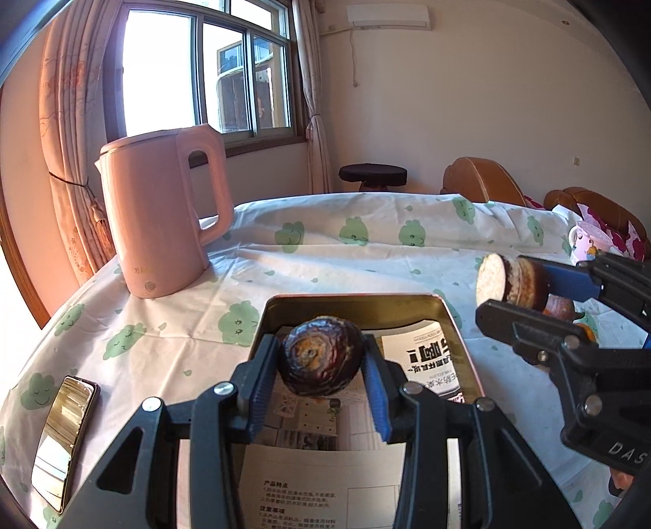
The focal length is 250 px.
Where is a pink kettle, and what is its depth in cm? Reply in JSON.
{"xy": [159, 237], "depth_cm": 26.6}
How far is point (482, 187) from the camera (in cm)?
107.6
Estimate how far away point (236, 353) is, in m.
0.210
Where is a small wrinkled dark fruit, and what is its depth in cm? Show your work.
Location: (322, 353)
Edge pixels: (282, 346), (358, 368)
Size in pixels = sqrt((358 - 282)^2 + (368 - 346)^2) = 79 px
Real size ≈ 3.5 cm
Depth = focal length * real size / size in pixels = 250 * 3.5 / 79 = 11.1 cm
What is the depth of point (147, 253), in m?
0.263
